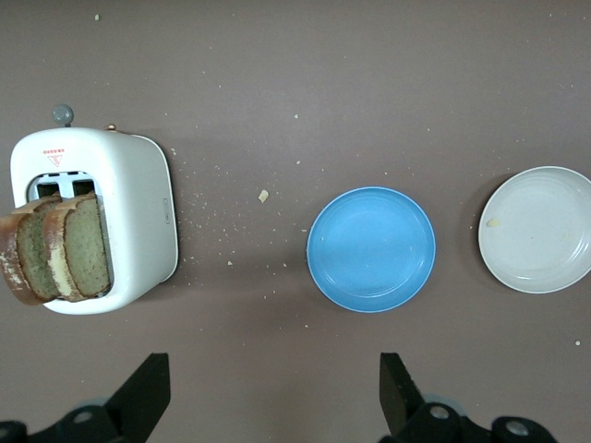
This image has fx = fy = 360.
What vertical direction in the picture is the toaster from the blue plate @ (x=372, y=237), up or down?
up
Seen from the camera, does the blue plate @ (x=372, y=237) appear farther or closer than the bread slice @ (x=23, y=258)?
farther
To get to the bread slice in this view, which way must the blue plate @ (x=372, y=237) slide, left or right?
left
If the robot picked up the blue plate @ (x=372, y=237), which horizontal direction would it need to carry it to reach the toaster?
left
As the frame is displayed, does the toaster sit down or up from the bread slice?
up
